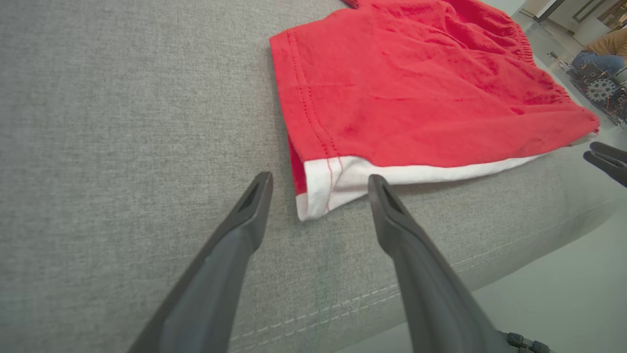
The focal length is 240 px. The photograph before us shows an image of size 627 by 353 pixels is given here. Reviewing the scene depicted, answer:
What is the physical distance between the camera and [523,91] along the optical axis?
0.238m

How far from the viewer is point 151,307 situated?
8.6 cm

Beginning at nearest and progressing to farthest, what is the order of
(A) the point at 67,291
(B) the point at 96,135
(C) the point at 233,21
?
1. (A) the point at 67,291
2. (B) the point at 96,135
3. (C) the point at 233,21

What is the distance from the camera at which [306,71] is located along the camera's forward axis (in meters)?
0.137

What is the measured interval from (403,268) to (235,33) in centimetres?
16.2

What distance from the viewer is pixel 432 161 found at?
0.141m

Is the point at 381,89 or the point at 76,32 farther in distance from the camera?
the point at 381,89

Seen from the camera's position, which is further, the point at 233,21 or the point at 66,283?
the point at 233,21

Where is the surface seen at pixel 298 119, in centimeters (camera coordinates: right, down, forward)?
(-0.7, -2.4, 11.7)

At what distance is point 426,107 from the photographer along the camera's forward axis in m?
0.186

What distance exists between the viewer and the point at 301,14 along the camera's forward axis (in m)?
0.187

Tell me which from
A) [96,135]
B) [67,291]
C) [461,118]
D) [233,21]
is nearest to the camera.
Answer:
[67,291]

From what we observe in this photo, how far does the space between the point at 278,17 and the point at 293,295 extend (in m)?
0.184

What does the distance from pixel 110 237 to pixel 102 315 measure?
27 millimetres

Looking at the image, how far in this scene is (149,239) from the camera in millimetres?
93

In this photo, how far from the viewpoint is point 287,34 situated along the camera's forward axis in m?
0.150

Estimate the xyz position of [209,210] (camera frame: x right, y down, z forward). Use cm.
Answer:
(-4.5, 1.8, 10.5)

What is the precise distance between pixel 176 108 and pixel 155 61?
0.032m

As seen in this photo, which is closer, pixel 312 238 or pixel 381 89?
pixel 312 238

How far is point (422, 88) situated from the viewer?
0.193 m

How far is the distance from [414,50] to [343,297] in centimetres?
20.7

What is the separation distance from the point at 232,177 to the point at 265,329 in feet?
0.222

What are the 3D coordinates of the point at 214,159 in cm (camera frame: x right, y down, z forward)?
(-4.7, -0.5, 11.3)
